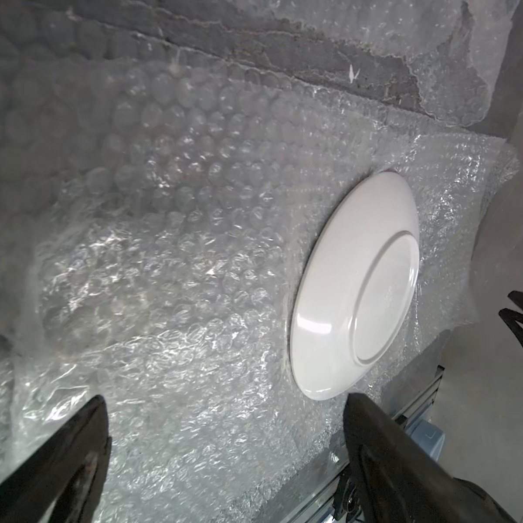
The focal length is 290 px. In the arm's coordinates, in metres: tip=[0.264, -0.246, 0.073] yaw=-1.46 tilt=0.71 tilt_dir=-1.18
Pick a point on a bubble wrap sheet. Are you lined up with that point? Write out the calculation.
Bubble wrap sheet: pixel (80, 189)
Spot straight below the gripper: (152, 344)
Error right in the image ≈ -0.023 m
Error up in the image ≈ 0.067 m
Image right, in the arm's axes = (cos(yaw), sin(yaw)) = (cos(-1.46), sin(-1.46)) = (0.111, -0.994)
Image up, in the arm's axes = (-sin(yaw), cos(yaw)) = (0.994, 0.111)
Move = error right × image right + error up × image up = -0.023 × (0.111, -0.994) + 0.067 × (0.994, 0.111) = (0.064, 0.030) m
New position = tip + move = (0.264, -0.246) + (0.064, 0.030) = (0.328, -0.216) m
Distance to move = √(0.064² + 0.030²) = 0.071 m
Lined up (within 0.02 m)? 0.071 ≥ 0.02, so no
